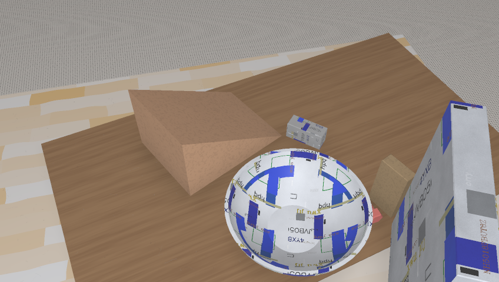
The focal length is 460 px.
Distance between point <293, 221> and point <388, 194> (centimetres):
13.3
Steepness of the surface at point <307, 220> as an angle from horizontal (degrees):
0
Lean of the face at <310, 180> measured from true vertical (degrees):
46
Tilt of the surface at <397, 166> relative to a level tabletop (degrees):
0
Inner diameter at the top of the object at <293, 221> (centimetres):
17.7
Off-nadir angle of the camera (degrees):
40
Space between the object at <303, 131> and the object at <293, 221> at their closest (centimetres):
6.2
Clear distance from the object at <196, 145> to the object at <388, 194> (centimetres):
16.8
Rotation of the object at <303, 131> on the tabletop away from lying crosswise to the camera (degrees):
29
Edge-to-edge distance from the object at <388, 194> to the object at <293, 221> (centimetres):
2.8
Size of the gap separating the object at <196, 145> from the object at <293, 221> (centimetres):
4.3
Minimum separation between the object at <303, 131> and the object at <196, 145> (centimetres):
0.7
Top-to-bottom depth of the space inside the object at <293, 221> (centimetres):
5.8
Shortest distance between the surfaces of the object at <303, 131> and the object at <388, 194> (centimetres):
10.8
